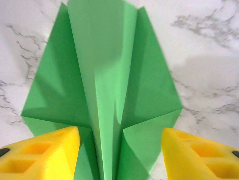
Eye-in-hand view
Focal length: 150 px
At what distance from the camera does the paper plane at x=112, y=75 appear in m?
0.105
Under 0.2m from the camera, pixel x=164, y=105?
yes
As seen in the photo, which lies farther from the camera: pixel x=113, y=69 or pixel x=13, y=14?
pixel x=13, y=14
